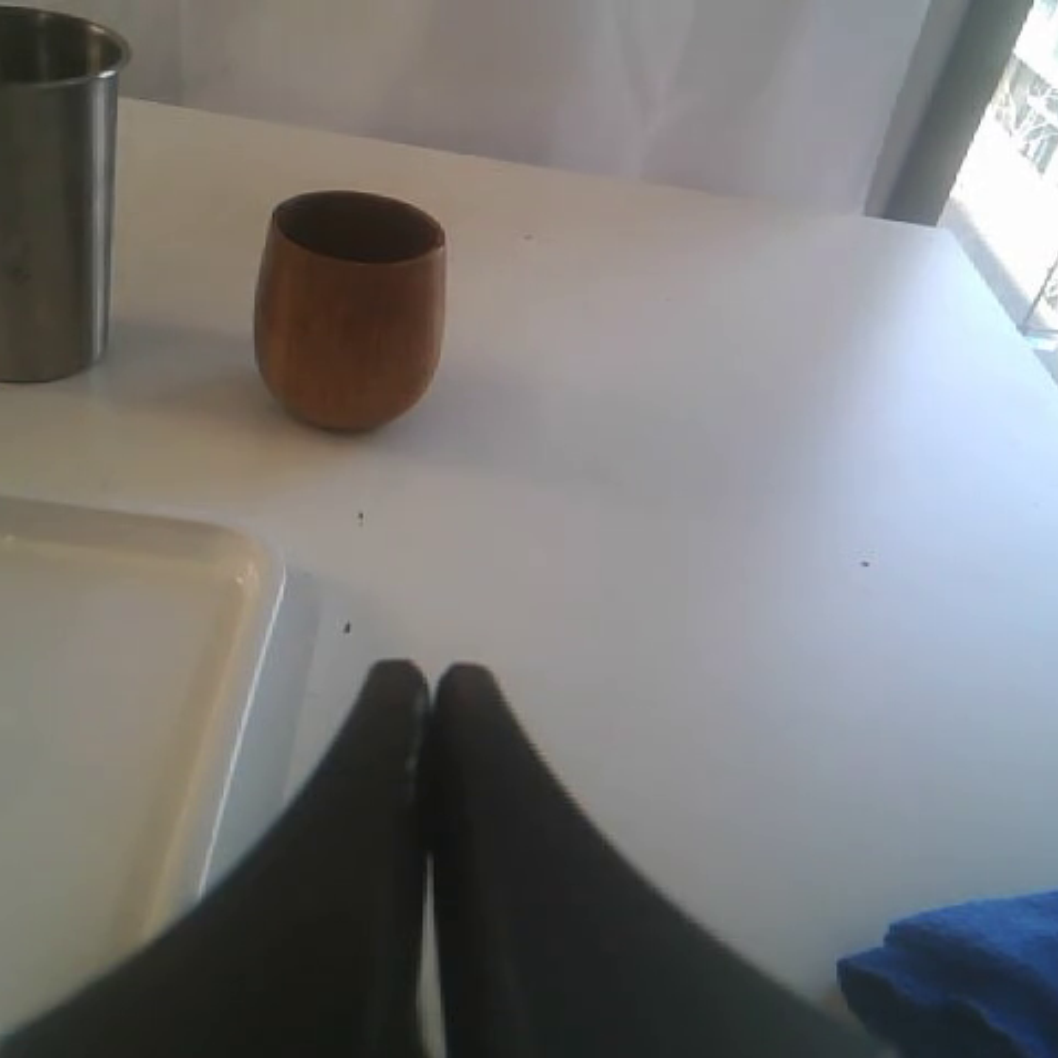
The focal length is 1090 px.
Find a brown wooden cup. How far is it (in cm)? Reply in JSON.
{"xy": [350, 286], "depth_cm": 39.0}
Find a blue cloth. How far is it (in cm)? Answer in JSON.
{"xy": [1021, 979], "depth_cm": 23.7}
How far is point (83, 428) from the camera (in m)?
0.426
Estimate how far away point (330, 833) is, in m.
0.083
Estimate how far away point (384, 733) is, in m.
0.099
